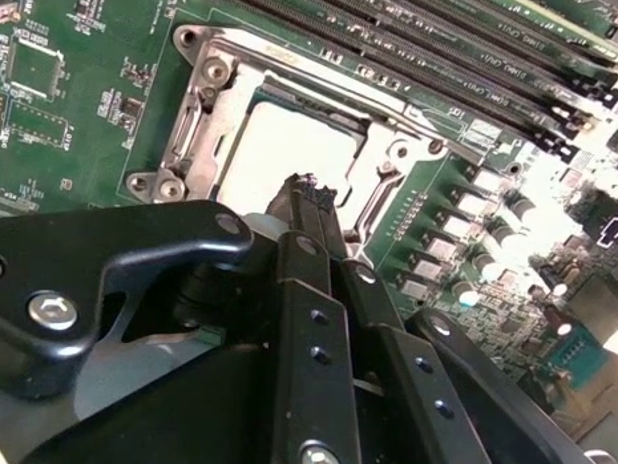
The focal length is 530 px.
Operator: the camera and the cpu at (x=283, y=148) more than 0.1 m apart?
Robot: Yes
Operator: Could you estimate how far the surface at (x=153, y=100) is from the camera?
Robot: 0.18 m
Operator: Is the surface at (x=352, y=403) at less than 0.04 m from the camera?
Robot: No
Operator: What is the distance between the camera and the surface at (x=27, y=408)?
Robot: 0.07 m
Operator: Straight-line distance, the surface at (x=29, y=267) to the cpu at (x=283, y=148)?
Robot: 0.12 m
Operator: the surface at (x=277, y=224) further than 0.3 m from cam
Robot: No
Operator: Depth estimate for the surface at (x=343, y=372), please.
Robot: 0.08 m
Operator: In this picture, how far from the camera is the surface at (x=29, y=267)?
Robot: 0.07 m
